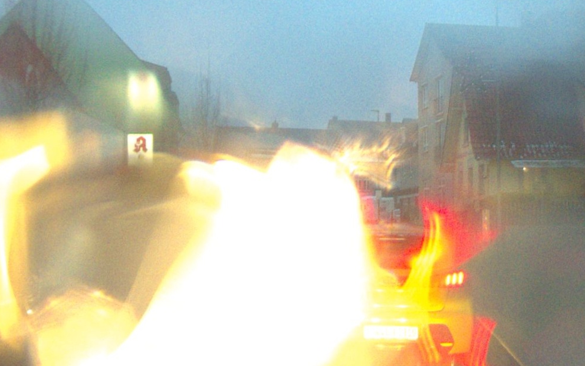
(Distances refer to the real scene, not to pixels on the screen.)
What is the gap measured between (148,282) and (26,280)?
9.64 metres

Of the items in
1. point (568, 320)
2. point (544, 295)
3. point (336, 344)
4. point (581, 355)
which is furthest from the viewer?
point (544, 295)

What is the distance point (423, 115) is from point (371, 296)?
54596 mm

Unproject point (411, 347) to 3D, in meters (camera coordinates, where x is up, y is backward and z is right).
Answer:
(-1.43, -8.63, 1.08)

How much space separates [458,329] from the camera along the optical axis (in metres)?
8.65

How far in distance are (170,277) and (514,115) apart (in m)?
23.0

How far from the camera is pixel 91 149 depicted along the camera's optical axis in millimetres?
34235

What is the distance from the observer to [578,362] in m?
9.40

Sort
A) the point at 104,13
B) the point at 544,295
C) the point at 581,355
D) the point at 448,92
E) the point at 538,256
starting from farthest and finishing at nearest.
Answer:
the point at 448,92, the point at 104,13, the point at 538,256, the point at 544,295, the point at 581,355

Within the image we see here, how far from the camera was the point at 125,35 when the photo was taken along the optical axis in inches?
2045

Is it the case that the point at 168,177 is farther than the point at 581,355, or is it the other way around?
the point at 168,177

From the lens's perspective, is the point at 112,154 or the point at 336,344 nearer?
the point at 336,344

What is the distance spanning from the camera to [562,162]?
40.8m

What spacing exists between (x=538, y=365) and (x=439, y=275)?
5.20ft

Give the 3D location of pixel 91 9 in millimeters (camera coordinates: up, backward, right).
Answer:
(8674, -51800, -10494)

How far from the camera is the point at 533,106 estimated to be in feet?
142

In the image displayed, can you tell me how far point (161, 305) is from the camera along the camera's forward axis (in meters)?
24.9

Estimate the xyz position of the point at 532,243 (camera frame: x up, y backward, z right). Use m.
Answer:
(-1.84, -30.00, 7.71)

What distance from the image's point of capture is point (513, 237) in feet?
98.4

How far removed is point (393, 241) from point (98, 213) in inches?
1087

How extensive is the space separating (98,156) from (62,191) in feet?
10.4

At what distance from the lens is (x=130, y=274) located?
25.0 meters
